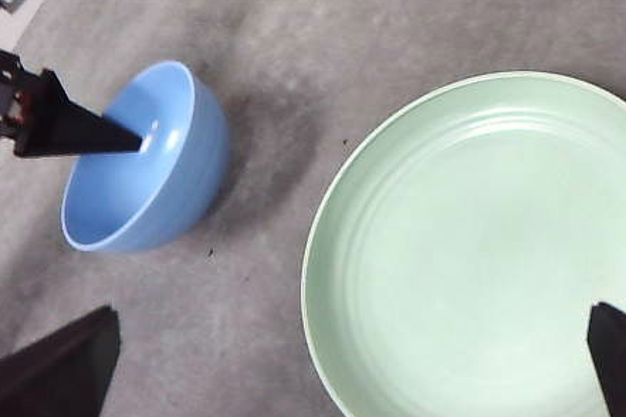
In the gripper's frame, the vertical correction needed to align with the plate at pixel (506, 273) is 9 centimetres down.
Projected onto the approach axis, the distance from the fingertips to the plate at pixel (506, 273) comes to 17 centimetres.
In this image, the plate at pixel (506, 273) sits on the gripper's right.
